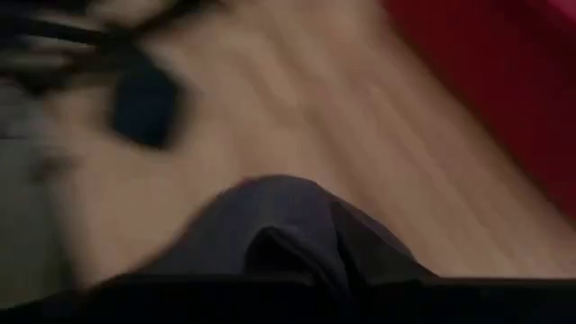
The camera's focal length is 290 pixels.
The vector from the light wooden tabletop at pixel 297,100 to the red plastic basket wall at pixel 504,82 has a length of 29.7 cm.
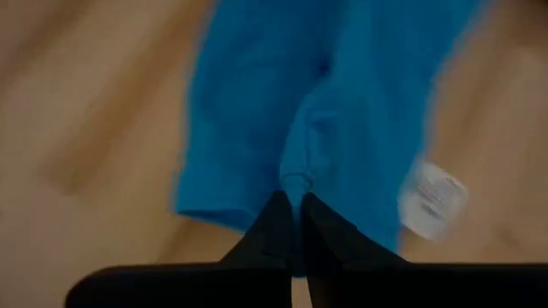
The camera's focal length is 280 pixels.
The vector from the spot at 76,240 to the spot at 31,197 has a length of 3.7 cm.
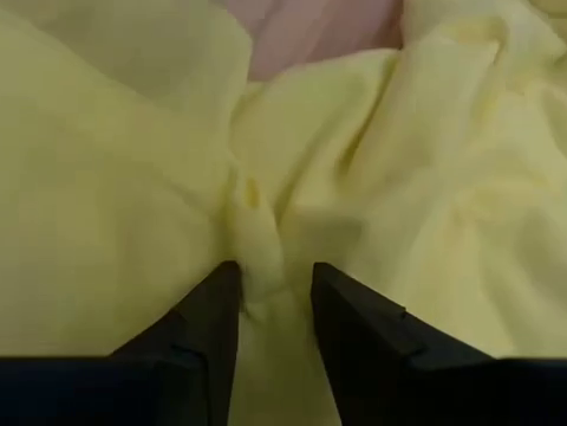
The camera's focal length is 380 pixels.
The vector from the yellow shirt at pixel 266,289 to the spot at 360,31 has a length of 13.3 cm.
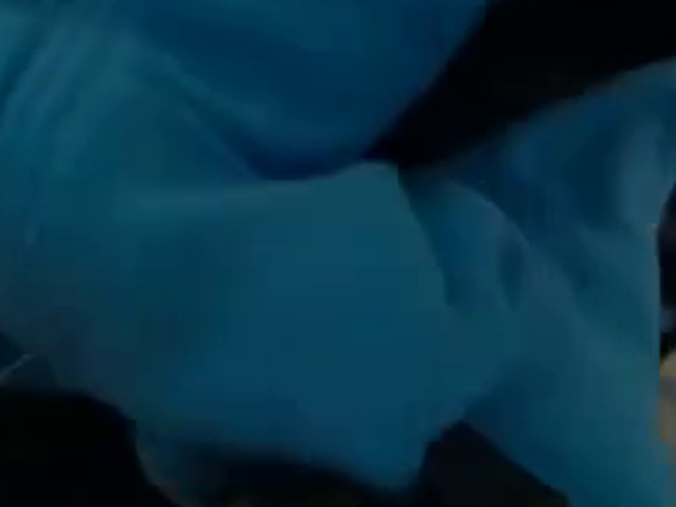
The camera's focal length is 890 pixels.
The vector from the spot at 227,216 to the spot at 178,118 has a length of 1.9 cm.
